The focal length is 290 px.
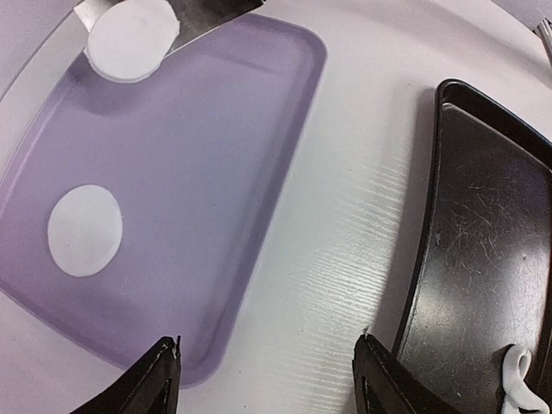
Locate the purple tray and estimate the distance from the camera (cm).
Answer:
(216,172), 20.4 cm

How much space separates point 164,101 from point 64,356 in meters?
0.213

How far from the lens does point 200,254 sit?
18.8 centimetres

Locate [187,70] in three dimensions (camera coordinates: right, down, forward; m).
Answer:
(-0.068, -0.112, 0.227)

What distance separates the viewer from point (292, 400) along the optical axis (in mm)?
167

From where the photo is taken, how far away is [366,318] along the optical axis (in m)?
0.186

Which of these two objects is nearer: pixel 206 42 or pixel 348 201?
pixel 348 201

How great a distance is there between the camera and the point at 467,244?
208 millimetres

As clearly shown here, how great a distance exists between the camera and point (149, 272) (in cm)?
18.1

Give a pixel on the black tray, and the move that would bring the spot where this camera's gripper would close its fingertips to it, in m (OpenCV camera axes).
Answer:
[483, 241], offset (0.191, -0.017, 0.117)

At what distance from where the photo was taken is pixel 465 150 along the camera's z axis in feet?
0.767

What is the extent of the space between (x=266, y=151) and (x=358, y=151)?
0.073m

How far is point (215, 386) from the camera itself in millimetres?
165

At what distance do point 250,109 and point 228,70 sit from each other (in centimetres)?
4.4

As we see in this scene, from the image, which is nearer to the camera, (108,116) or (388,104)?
(108,116)

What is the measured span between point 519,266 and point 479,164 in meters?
0.109

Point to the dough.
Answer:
[520, 379]

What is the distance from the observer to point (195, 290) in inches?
7.13

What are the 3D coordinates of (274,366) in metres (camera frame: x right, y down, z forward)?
(0.005, 0.108, 0.173)
